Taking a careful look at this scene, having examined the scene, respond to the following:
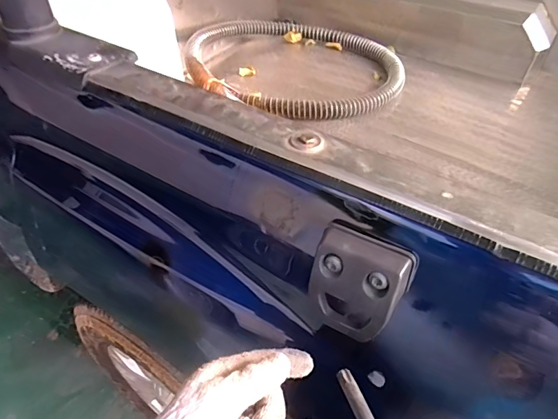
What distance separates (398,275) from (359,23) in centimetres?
151.7

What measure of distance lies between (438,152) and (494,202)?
0.894 meters

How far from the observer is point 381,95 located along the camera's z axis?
127.8 centimetres

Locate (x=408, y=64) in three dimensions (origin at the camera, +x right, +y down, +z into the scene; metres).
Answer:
(0.478, -0.533, 1.497)

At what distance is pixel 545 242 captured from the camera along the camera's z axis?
29.2cm

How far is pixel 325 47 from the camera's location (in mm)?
1595

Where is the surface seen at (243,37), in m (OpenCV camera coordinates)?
(-0.144, -0.698, 1.653)

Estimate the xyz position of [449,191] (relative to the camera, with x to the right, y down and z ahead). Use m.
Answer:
(0.139, -0.014, 0.332)

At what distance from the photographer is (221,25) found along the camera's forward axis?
1.563 metres

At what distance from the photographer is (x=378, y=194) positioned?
1.092 feet

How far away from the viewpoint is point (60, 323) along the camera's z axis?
63.54 inches

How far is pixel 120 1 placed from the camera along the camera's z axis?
0.970 m

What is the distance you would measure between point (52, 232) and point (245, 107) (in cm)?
98.7

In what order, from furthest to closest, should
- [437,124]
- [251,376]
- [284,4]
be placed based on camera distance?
[284,4] → [437,124] → [251,376]

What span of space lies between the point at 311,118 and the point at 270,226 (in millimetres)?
884

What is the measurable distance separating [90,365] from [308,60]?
137.5 centimetres

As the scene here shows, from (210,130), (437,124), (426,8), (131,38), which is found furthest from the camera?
(426,8)

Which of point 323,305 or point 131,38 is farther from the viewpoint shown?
point 131,38

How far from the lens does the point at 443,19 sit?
1483 millimetres

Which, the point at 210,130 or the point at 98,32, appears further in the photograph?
the point at 98,32

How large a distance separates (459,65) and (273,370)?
4.780 ft

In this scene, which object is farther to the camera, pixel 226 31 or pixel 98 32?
pixel 226 31

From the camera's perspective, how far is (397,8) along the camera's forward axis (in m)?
1.540
